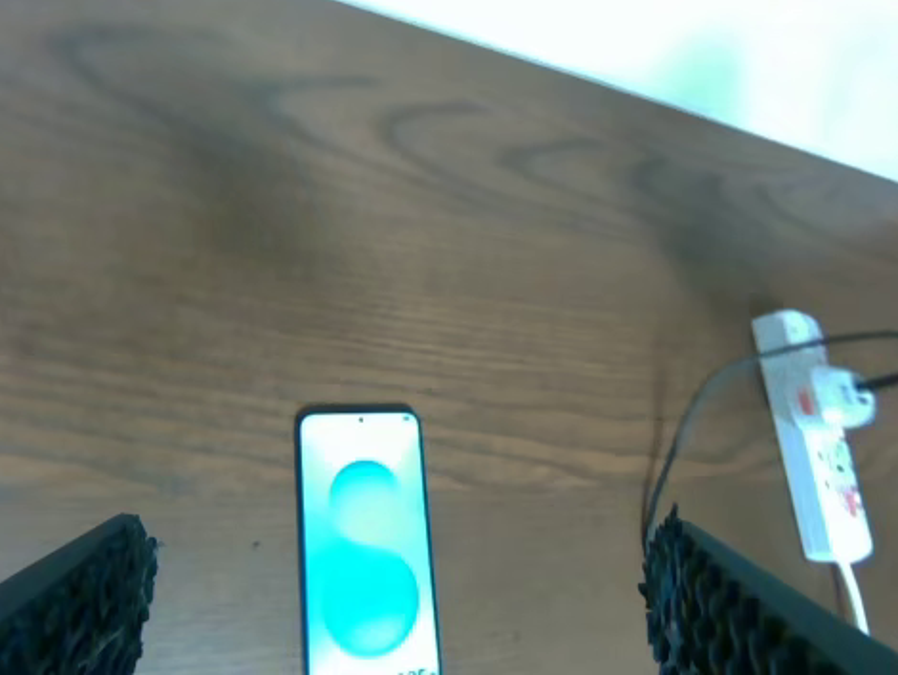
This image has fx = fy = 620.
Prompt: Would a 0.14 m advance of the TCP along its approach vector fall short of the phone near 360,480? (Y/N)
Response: Y.

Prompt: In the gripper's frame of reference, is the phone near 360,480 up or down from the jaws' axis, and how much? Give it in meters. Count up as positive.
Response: -0.157

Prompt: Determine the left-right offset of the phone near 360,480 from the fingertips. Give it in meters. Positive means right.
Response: -0.025

